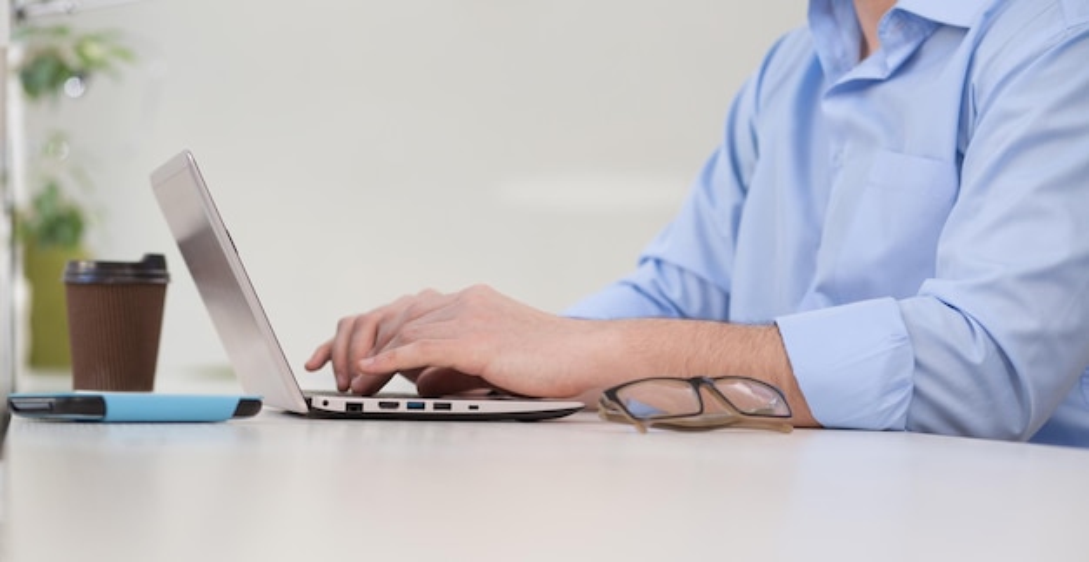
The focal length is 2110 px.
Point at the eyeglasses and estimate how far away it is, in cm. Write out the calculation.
Pixel: (694, 404)
Opposite edges: (599, 402), (788, 406)
Apparent span = √((788 - 599)² + (406 - 402)²) = 189 px
Physical span ≈ 13.7 cm
Distance from the camera = focal length × physical span / apparent span = 2110 × 13.7 / 189 = 152.9 cm
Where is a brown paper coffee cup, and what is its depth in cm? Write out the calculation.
Pixel: (115, 322)
Opposite edges: (108, 388), (120, 261)
Apparent span = √((120 - 108)² + (388 - 261)²) = 128 px
Physical span ≈ 11.3 cm
Distance from the camera = focal length × physical span / apparent span = 2110 × 11.3 / 128 = 186.3 cm
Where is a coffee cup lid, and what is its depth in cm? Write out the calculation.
Pixel: (119, 270)
Opposite edges: (65, 272), (166, 270)
Apparent span = √((166 - 65)² + (272 - 270)²) = 101 px
Physical span ≈ 8.9 cm
Distance from the camera = focal length × physical span / apparent span = 2110 × 8.9 / 101 = 185.9 cm
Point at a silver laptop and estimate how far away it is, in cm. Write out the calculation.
Pixel: (260, 333)
Opposite edges: (152, 183), (559, 416)
Apparent span = √((559 - 152)² + (416 - 183)²) = 469 px
Physical span ≈ 35.8 cm
Distance from the camera = focal length × physical span / apparent span = 2110 × 35.8 / 469 = 161.1 cm
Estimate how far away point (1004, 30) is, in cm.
192.4
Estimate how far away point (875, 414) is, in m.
1.675
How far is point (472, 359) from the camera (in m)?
1.643
